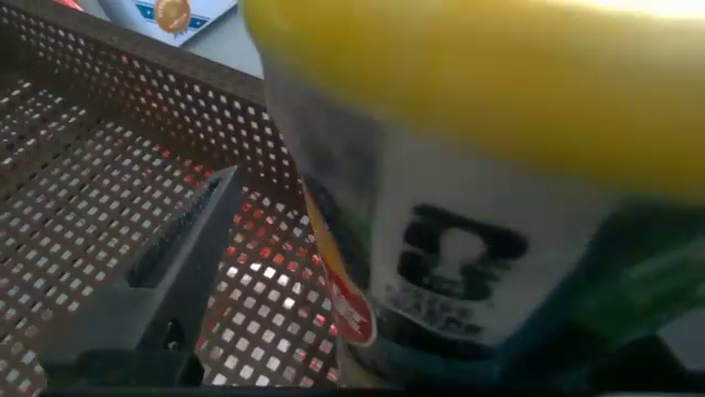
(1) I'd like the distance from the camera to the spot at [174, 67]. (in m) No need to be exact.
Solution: About 0.24 m from the camera.
